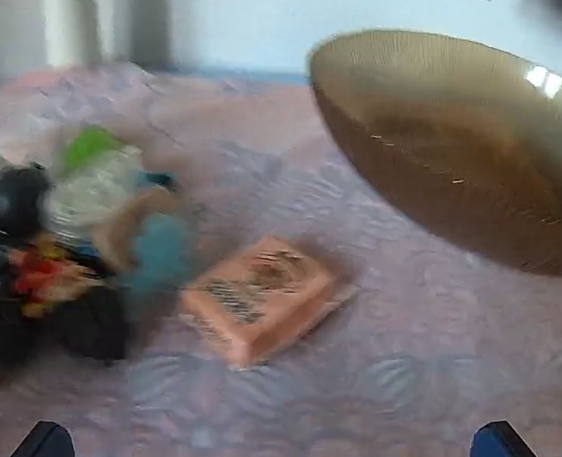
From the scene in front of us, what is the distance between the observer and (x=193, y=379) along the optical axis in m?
0.182

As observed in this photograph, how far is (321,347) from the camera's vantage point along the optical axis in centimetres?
20.0

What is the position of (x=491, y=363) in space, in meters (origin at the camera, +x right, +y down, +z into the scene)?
(0.099, 0.060, 0.199)

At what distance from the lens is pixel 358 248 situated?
0.828 feet

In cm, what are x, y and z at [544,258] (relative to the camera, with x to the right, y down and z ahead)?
(12.4, 1.1, 19.9)

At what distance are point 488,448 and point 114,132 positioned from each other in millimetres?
297

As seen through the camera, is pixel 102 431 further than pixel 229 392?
No

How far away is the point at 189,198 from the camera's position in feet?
0.899

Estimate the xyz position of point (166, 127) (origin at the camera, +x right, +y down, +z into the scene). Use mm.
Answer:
(-80, -73, 327)

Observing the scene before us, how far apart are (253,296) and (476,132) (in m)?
0.278

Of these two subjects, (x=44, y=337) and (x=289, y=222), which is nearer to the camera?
(x=44, y=337)

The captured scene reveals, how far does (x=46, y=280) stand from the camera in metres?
0.183

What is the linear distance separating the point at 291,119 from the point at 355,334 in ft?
0.646

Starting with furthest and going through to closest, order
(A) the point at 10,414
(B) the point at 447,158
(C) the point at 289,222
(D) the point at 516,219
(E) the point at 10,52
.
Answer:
(E) the point at 10,52 > (B) the point at 447,158 > (C) the point at 289,222 > (D) the point at 516,219 > (A) the point at 10,414

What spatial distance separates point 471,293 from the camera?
0.767ft

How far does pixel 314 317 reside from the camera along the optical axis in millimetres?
204

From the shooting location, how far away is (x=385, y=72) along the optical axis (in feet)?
1.174

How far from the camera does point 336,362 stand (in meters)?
0.195

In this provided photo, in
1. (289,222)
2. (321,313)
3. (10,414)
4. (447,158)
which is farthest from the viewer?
(447,158)

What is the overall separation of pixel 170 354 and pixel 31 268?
0.073 metres

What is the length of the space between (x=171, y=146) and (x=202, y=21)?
190mm

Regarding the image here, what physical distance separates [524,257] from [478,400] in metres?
0.072

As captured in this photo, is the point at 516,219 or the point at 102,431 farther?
the point at 516,219
